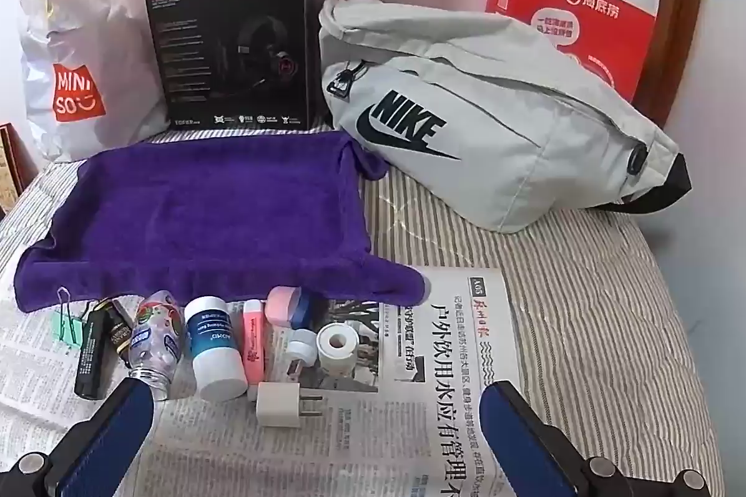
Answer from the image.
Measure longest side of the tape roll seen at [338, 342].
I'd guess 4.0 centimetres.
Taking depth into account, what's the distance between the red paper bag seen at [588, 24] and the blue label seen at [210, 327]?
Estimated: 54.6 centimetres.
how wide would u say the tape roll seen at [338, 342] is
About 2.7 centimetres.
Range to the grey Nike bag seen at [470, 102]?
It's about 32.3 centimetres away.
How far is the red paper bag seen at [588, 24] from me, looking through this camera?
31.4 centimetres or so.
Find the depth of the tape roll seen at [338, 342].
It's 27.6 centimetres away.
